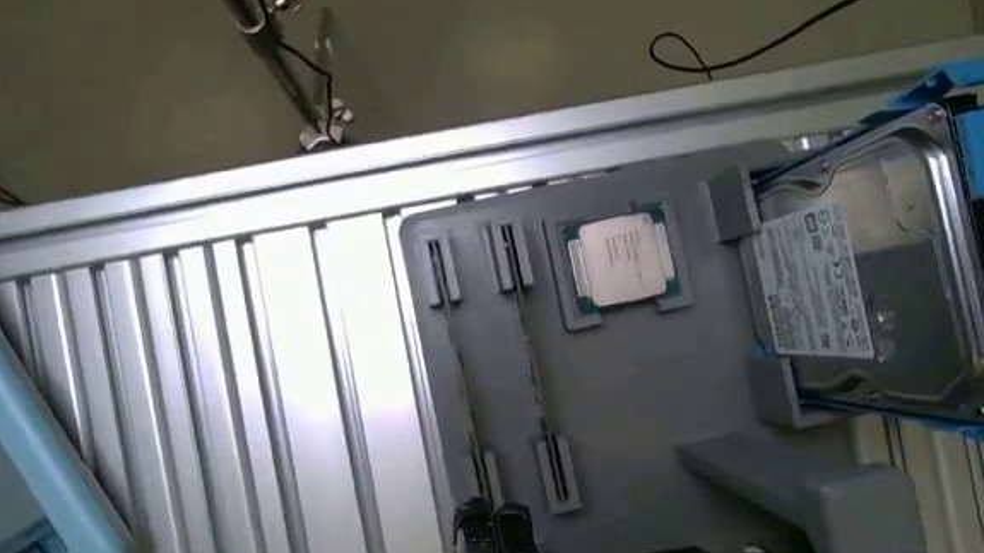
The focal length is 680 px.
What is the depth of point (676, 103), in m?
0.353
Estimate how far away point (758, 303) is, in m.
0.326
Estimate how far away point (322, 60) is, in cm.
119.4
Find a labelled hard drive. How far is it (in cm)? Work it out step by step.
Position in the image: (859, 261)
Edge pixels: (838, 146), (891, 409)
Apparent size = sqrt((891 - 838)**2 + (409 - 146)**2) = 268 px
True size ~ 10.0 cm
Distance from the camera = focal length * true size / apparent size = 680 * 10.0 / 268 = 25.4 cm
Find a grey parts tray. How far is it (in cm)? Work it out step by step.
Position in the image: (639, 380)
Edge pixels: (434, 409), (755, 345)
Apparent size = sqrt((755 - 434)**2 + (409 - 345)**2) = 327 px
True size ~ 16.6 cm
Distance from the camera = focal length * true size / apparent size = 680 * 16.6 / 327 = 34.5 cm
